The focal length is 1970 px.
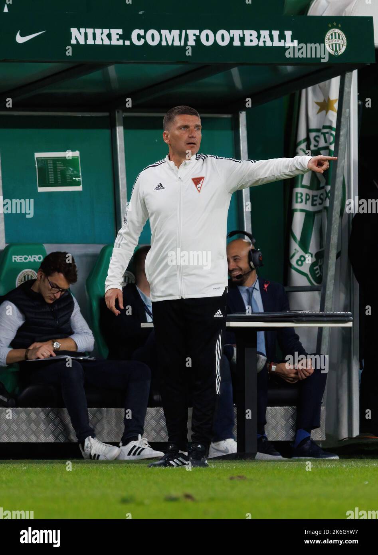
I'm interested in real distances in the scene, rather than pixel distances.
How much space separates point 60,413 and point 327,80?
11.3 ft

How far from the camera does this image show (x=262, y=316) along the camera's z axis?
11.3 metres

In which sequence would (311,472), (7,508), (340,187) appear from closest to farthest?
(7,508) → (311,472) → (340,187)

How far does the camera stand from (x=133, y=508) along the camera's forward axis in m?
6.82

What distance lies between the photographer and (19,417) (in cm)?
1291

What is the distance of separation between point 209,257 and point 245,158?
693cm

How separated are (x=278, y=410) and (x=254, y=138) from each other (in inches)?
174

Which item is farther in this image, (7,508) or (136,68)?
(136,68)

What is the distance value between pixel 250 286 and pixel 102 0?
2.69 m

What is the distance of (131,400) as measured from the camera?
12.8m

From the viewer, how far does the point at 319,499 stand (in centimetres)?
732

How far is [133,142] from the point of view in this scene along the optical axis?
1669 centimetres

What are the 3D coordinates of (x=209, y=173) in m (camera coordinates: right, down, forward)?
(0.11, -0.54, 10.25)

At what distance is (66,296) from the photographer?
1418 cm

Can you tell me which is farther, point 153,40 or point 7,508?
point 153,40

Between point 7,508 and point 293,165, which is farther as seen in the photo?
point 293,165

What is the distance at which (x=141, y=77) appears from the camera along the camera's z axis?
1458 centimetres

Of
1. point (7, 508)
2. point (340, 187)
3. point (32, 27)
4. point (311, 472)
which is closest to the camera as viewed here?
point (7, 508)

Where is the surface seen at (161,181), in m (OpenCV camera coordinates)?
(-0.14, -0.50, 10.23)

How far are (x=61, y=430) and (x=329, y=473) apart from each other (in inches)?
149

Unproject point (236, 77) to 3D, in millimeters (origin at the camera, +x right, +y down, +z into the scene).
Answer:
(363, -1515, 14914)

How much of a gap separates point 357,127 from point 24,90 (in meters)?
2.87

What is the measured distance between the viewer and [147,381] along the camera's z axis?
13.0m
